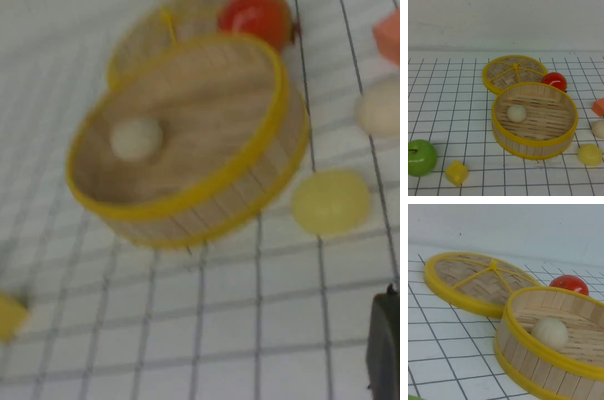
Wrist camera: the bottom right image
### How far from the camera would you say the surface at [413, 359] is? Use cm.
44.0 cm

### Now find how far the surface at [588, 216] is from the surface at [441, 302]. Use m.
0.486 m

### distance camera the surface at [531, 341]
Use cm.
42.8 cm

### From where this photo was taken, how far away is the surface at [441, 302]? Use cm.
57.6 cm

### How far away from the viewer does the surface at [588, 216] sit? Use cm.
88.9 cm

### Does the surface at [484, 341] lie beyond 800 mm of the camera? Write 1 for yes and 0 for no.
0

